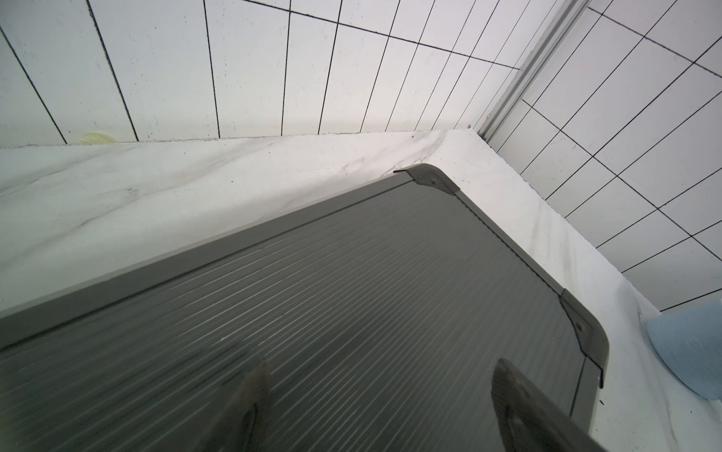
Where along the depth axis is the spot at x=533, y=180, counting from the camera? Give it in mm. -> 581
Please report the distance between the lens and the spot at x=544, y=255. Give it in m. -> 0.386
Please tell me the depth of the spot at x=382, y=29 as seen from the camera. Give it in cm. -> 32.9
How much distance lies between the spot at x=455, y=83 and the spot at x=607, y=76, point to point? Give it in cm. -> 27.1
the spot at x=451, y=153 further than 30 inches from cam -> no
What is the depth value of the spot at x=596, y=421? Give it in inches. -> 9.7
